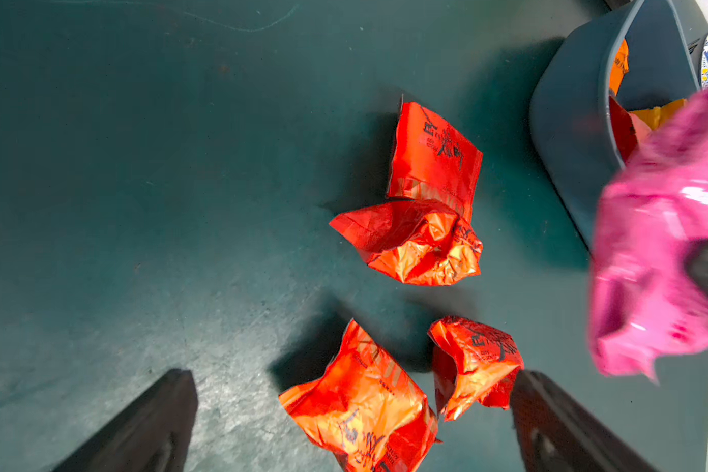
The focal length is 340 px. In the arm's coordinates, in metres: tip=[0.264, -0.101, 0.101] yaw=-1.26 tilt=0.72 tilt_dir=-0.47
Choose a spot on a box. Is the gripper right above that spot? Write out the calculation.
Box: at (564, 124)
Spot straight below the gripper: (260, 309)
Offset right in the image ≈ 0.211 m
Offset up in the image ≈ 0.105 m
Image right, in the arm's axes = (cos(yaw), sin(yaw)) = (cos(-1.26), sin(-1.26)) = (0.306, -0.952)
Image up, in the arm's axes = (-sin(yaw), cos(yaw)) = (0.952, 0.306)
Move = offset right * image right + offset up * image up = 0.211 * (0.306, -0.952) + 0.105 * (0.952, 0.306) = (0.165, -0.169) m
Goal = tip + move = (0.264, -0.101) + (0.165, -0.169) = (0.429, -0.270) m
Distance to move = sqrt(0.165^2 + (-0.169)^2) = 0.236 m
Lined up (within 0.02 m)? 0.236 >= 0.02, so no
